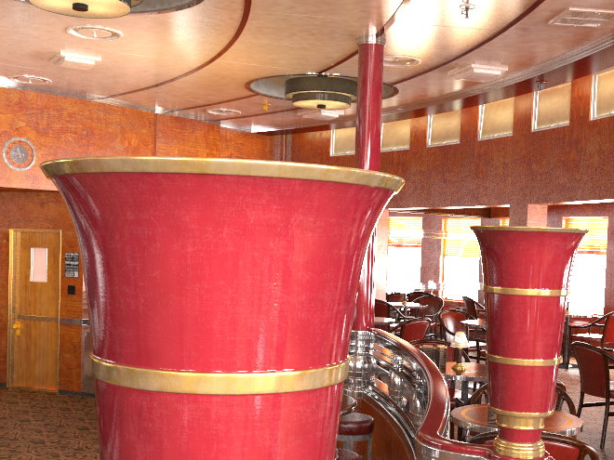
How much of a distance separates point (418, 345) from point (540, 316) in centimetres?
387

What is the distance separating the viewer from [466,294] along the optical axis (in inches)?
517

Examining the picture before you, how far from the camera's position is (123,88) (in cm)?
946

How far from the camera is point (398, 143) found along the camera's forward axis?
1135 cm

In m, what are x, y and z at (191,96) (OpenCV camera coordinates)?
(-1.35, -1.56, 9.77)

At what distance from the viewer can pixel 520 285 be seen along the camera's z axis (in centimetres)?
260

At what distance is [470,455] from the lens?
2.74 metres

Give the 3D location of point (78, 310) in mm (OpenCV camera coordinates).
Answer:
(-2748, 978, 9980)

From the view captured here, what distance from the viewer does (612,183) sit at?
7.73 metres

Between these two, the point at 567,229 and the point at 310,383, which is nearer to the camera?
the point at 310,383

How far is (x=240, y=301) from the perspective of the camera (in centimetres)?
77

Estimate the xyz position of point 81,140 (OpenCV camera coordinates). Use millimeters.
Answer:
(-2674, -1053, 9952)

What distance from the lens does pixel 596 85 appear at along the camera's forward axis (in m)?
8.13

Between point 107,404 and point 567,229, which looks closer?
point 107,404

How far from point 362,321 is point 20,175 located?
4.87m

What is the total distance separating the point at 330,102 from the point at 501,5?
3358mm

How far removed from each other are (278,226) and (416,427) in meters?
4.34

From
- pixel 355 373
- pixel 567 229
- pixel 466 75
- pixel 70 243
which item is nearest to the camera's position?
pixel 567 229

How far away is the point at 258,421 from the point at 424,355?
4396 mm

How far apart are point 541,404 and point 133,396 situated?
6.85 feet

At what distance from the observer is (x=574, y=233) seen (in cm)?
259

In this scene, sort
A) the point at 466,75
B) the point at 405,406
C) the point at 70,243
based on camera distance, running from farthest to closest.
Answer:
the point at 70,243 → the point at 466,75 → the point at 405,406
